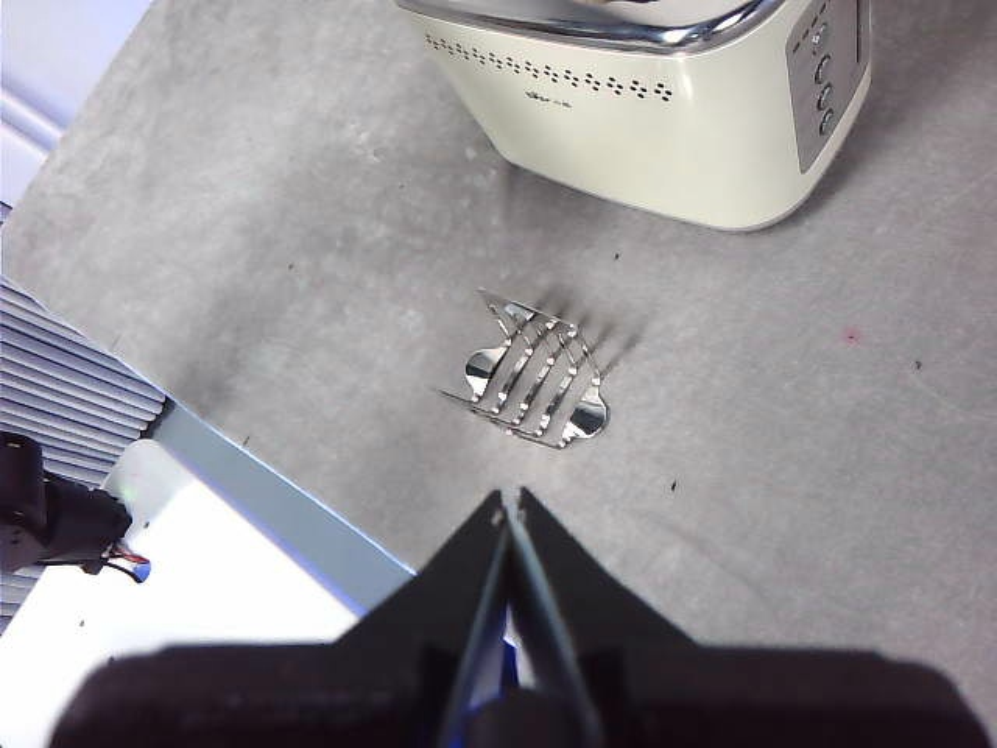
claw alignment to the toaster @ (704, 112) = right: 4 inches, then up: 3 inches
